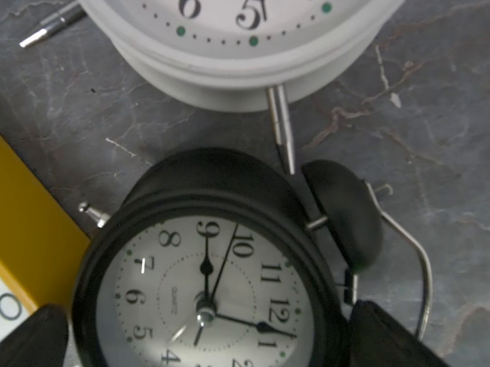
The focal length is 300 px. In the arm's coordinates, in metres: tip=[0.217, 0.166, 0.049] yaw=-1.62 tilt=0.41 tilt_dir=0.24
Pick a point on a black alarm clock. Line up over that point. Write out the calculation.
Black alarm clock: pixel (205, 297)
Where the gripper would land: (210, 317)
Error right in the image ≈ -0.001 m
Error up in the image ≈ 0.007 m
Image right, in the arm's axes = (cos(yaw), sin(yaw)) = (cos(-1.62), sin(-1.62)) = (-0.049, -0.999)
Image up, in the arm's axes = (-sin(yaw), cos(yaw)) = (0.999, -0.049)
Move = error right * image right + error up * image up = -0.001 * (-0.049, -0.999) + 0.007 * (0.999, -0.049) = (0.007, 0.001) m
Goal = tip + move = (0.217, 0.166) + (0.007, 0.001) = (0.224, 0.167) m
Distance to move = sqrt(0.007^2 + 0.001^2) = 0.007 m
Lined up before moving (within 0.02 m)? 0.007 < 0.02, so yes
